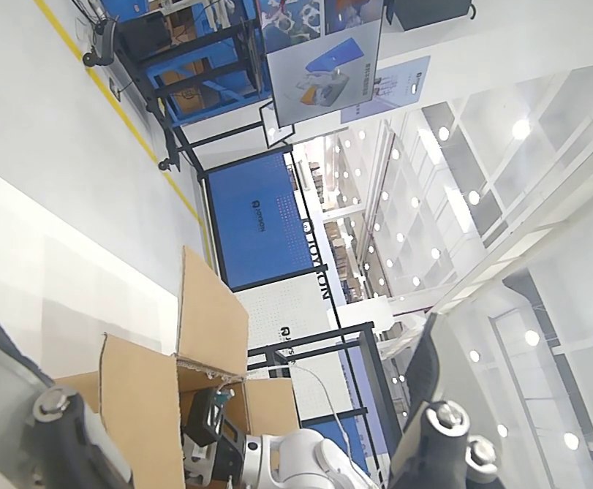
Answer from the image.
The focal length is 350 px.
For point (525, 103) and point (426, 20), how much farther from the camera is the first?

Approx. 1.25 m

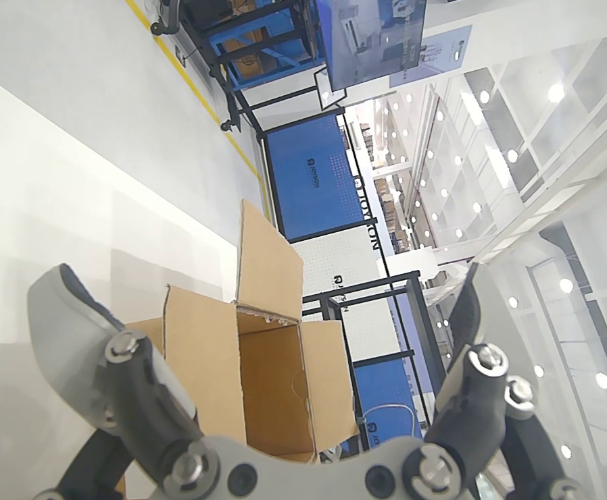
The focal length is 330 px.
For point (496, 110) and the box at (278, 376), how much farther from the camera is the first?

Approx. 4.08 m

